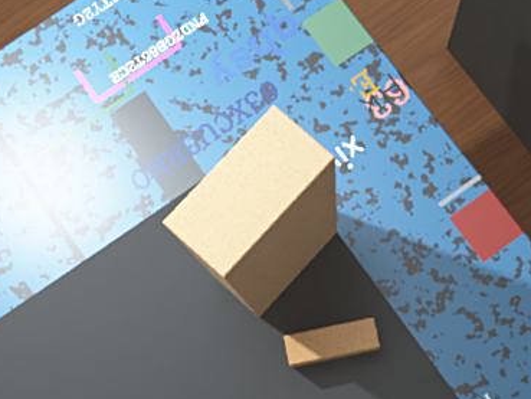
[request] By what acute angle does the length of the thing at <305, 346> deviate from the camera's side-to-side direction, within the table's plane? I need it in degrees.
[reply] 11°
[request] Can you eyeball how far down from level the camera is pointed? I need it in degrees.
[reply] 75°
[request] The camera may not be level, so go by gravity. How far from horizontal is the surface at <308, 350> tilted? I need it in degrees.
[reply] 0°
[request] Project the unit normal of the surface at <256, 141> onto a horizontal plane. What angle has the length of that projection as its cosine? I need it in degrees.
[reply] 90°
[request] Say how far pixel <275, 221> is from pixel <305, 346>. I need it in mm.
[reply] 173mm
